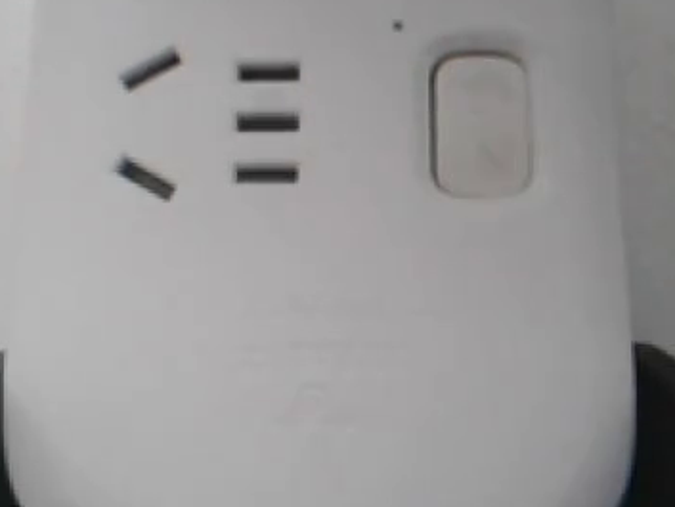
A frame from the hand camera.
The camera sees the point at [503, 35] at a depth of 112 millimetres.
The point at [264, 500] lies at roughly 103 millimetres from the camera.
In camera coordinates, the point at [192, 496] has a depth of 104 millimetres.
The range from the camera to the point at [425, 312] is 105 millimetres.
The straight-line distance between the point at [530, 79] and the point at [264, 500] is 57 millimetres.
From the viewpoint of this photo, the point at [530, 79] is 111 millimetres away.
